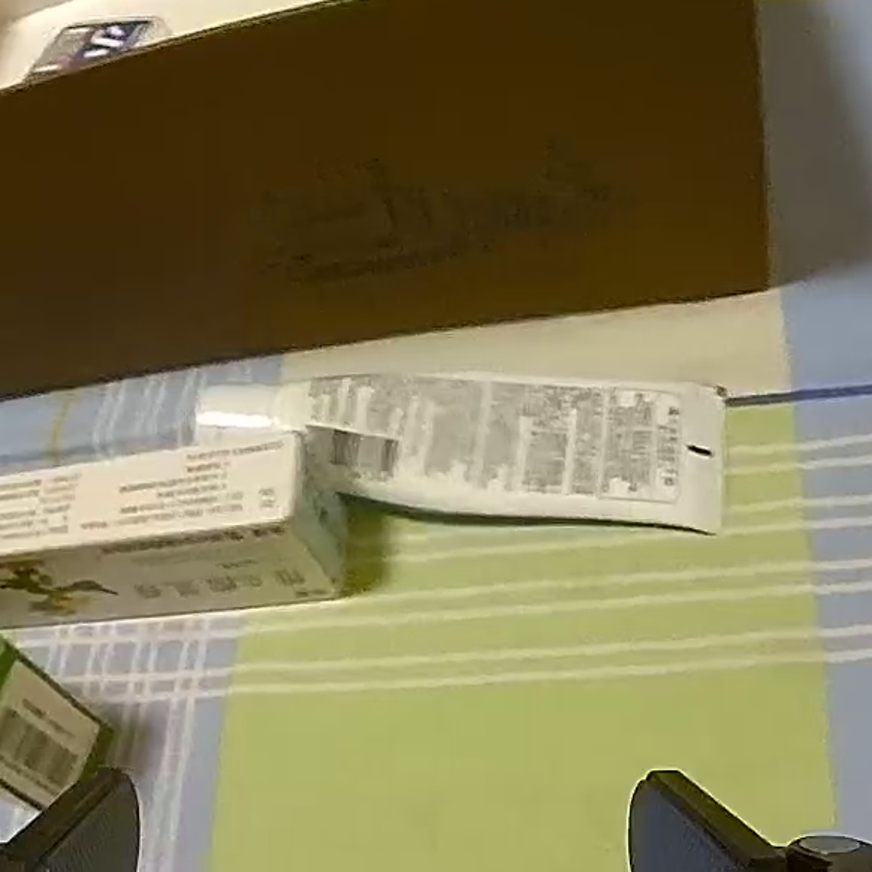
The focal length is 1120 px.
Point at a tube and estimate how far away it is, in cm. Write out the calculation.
Pixel: (446, 443)
Edges: (197, 421), (722, 459)
Apparent span = sqrt((722 - 197)^2 + (459 - 421)^2) = 526 px
Real span: about 14.1 cm
Depth = focal length * real span / apparent span = 1120 * 14.1 / 526 = 30.0 cm
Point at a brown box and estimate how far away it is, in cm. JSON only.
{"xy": [380, 126], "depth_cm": 25.4}
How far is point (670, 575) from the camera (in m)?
0.270
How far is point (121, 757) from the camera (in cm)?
28.9
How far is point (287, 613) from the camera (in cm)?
29.7
